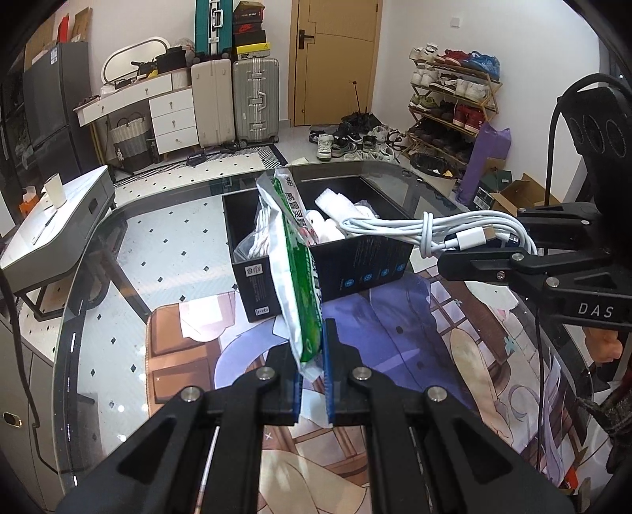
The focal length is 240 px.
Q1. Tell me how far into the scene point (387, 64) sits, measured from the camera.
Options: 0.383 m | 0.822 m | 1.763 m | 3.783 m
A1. 1.763 m

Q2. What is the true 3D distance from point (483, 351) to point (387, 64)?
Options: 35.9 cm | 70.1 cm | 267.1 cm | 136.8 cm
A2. 267.1 cm

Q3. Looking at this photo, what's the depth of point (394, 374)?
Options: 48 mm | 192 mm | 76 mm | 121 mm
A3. 192 mm

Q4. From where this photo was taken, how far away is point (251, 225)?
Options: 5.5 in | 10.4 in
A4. 10.4 in

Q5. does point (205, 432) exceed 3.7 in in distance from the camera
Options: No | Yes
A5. No

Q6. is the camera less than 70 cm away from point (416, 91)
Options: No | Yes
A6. No

